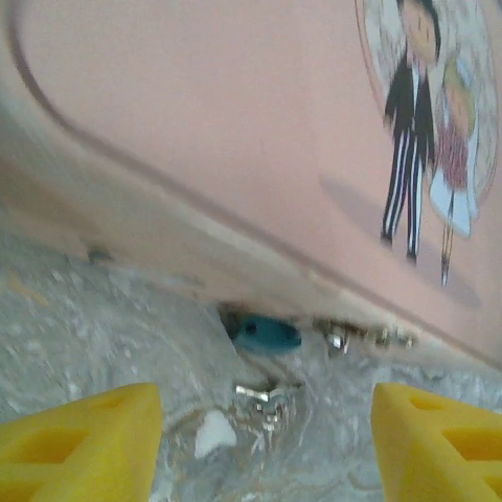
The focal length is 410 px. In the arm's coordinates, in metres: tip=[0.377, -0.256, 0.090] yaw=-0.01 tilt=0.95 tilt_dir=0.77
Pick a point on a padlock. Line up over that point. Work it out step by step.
Padlock: at (268, 333)
Where the gripper would land: (120, 373)
Gap right in the picture ≈ 0.055 m
Gap up in the picture ≈ 0.013 m
Picture right, in the arm's axes = (cos(yaw), sin(yaw)) = (cos(-0.01), sin(-0.01)) = (1.000, -0.010)
Picture up, in the arm's axes = (-sin(yaw), cos(yaw)) = (0.010, 1.000)
Move = gap right × picture right + gap up × picture up = 0.055 × (1.000, -0.010) + 0.013 × (0.010, 1.000) = (0.055, 0.012) m
New position = tip + move = (0.377, -0.256) + (0.055, 0.012) = (0.432, -0.244) m
Distance to move = √(0.055² + 0.012²) = 0.056 m
Lined up before the move (within 0.02 m)? 0.056 ≥ 0.02, so no
